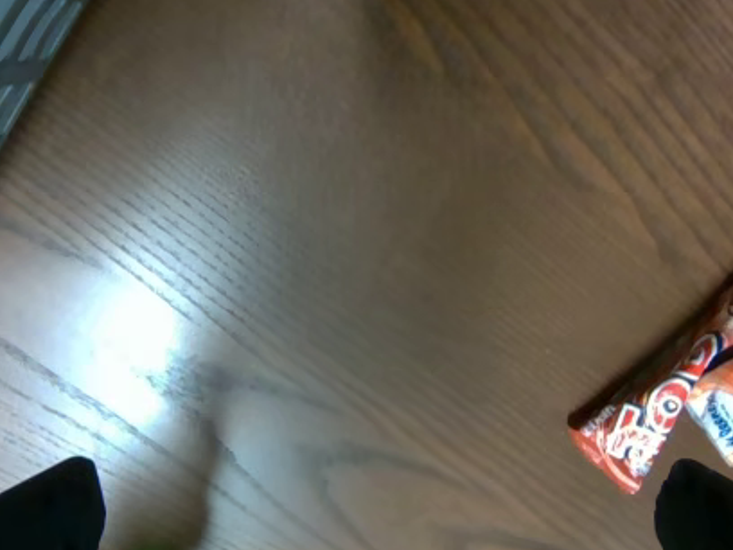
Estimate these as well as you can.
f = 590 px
Distance of the point at (586, 178) from the lens? 31.8 centimetres
Q: distance between the point at (353, 430) and the point at (654, 187)? 22.2 centimetres
distance camera the point at (362, 132) 29.9 centimetres
The point at (654, 187) is how far from the camera? 32.3 centimetres
Distance, the point at (676, 238) to the point at (586, 178)? 6.8 centimetres
I need the actual distance from the point at (550, 263) to the point at (602, 473), not the on-screen one. 15.2 centimetres
Along the viewing direction, how far away is the point at (550, 263)? 32.9 centimetres
